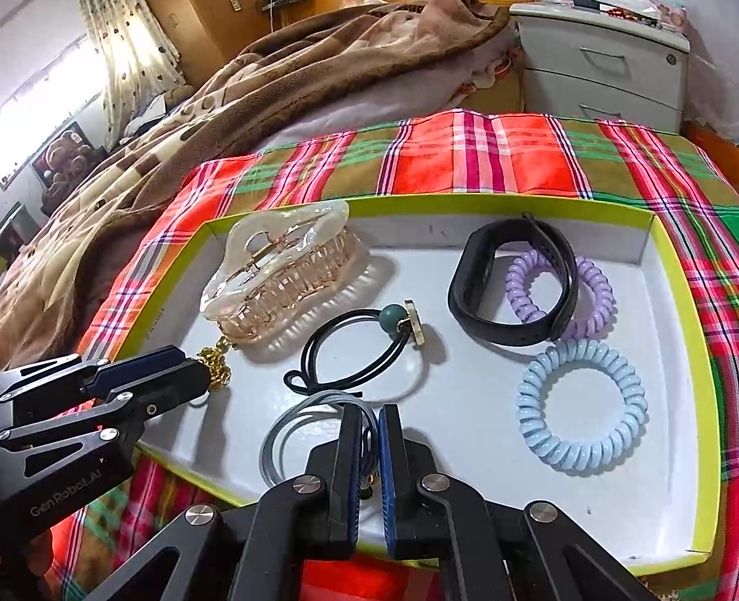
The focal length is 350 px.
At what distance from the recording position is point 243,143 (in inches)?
17.60

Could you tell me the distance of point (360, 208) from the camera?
7.26 inches

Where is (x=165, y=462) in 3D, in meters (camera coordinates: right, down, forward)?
(-0.089, 0.069, 0.119)

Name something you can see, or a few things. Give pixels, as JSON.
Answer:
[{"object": "grey hair tie", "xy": [286, 430]}, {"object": "spotted curtain", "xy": [127, 42]}]

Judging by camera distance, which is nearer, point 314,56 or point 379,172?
point 379,172

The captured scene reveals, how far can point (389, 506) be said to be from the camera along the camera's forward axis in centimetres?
6.7

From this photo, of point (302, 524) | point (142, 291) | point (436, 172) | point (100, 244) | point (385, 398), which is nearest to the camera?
point (302, 524)

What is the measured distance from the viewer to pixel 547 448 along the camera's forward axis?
10.4 cm

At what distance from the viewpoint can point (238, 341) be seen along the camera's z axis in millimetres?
173

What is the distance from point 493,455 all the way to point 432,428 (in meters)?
0.027

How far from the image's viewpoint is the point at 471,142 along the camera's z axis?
234 millimetres

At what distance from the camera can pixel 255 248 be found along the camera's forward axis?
0.174 meters

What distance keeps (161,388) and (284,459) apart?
0.213 feet

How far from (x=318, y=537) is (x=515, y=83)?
91.6 cm

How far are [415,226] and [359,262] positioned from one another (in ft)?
0.123

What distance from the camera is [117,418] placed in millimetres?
101

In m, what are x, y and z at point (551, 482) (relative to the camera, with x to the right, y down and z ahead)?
(0.066, 0.064, 0.099)

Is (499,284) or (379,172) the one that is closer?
(499,284)
